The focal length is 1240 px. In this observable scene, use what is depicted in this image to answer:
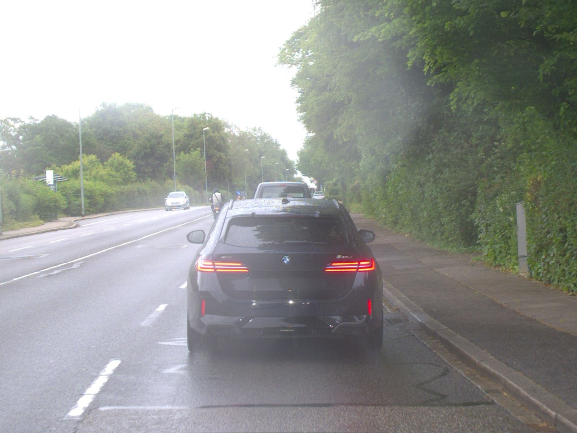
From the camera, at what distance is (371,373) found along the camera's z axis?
1068cm

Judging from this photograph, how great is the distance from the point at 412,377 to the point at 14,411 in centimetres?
347

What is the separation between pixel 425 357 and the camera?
35.6ft

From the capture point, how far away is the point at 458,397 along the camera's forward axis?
10.7 meters

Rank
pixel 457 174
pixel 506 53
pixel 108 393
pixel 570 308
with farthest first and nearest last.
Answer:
pixel 457 174 > pixel 506 53 > pixel 570 308 > pixel 108 393

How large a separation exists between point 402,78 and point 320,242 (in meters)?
20.0

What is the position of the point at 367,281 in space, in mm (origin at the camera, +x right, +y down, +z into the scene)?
(690, 567, 10796)

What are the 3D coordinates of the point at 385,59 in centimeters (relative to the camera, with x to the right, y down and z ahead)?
(243, -391, 3107)

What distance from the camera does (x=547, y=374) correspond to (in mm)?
9867

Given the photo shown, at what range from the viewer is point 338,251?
35.4ft

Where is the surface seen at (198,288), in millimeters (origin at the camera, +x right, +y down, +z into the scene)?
(-787, 622, 10736)

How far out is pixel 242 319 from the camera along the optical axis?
10.7 meters

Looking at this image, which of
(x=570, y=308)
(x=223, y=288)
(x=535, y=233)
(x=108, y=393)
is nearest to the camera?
(x=108, y=393)

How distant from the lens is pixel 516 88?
19991 millimetres

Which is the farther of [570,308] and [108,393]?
[570,308]

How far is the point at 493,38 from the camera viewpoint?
1933cm

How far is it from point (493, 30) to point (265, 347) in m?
10.9

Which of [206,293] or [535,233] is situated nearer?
[206,293]

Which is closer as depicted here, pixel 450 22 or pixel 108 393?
pixel 108 393

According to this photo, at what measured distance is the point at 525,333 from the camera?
12378 millimetres

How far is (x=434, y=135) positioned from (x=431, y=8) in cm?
807

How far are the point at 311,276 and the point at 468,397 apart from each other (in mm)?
1855

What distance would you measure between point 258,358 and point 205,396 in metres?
0.56
